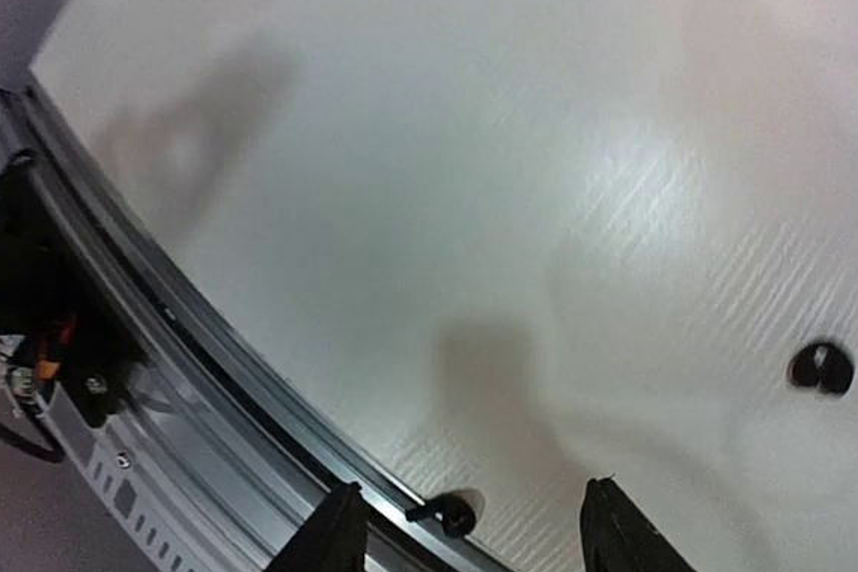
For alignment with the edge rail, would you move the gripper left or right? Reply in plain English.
Left for the edge rail.
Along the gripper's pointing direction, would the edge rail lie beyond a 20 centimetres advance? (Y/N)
N
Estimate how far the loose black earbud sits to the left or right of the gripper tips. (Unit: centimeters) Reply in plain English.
Should be 0.6 centimetres left.
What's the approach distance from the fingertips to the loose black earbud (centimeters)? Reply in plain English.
About 6.4 centimetres.
